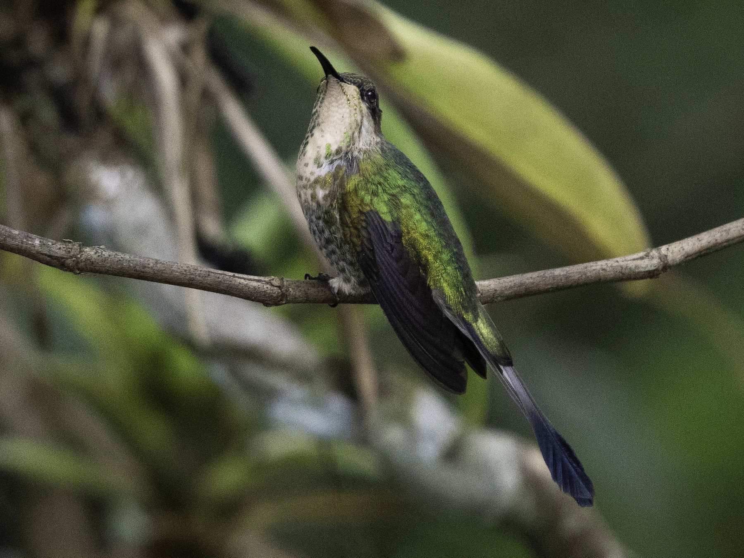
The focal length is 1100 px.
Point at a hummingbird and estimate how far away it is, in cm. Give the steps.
Location: (408, 255)
Edge pixels: (311, 47), (579, 504)
Apparent span = √((579 - 311)² + (504 - 47)²) = 530 px
Actual span ≈ 8.5 cm
Distance from the camera = focal length × actual span / apparent span = 1100 × 8.5 / 530 = 17.6 cm
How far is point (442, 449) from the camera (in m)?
0.24
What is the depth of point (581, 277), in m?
0.16
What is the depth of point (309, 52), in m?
0.23
